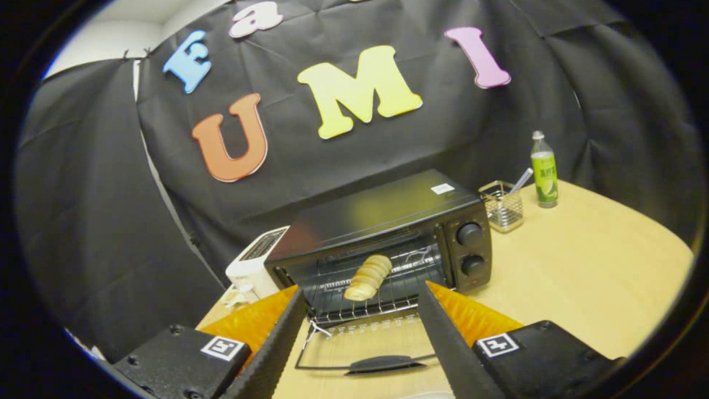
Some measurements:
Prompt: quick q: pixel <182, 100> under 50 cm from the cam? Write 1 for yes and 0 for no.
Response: 0

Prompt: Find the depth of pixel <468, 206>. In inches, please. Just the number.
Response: 10.7

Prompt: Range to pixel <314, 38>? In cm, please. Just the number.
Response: 63.6

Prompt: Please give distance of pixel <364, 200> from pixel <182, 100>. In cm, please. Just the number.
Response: 90.7

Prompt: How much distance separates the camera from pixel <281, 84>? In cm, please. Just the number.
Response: 68.4

